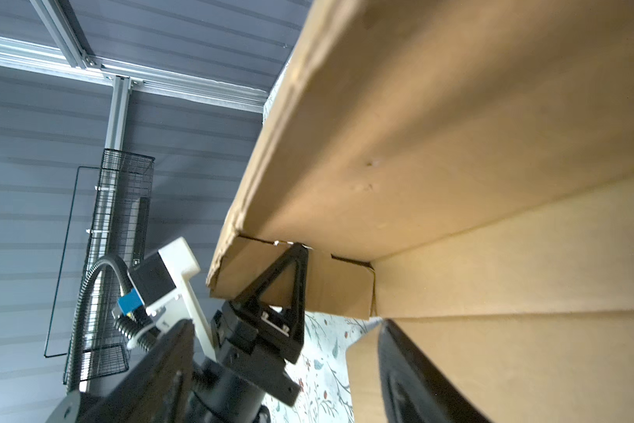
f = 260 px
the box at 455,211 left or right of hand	right
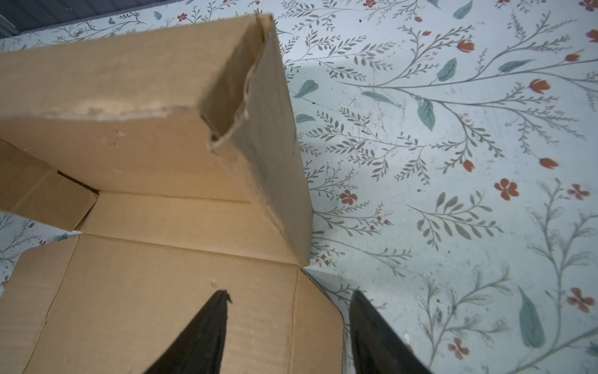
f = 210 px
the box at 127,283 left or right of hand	left
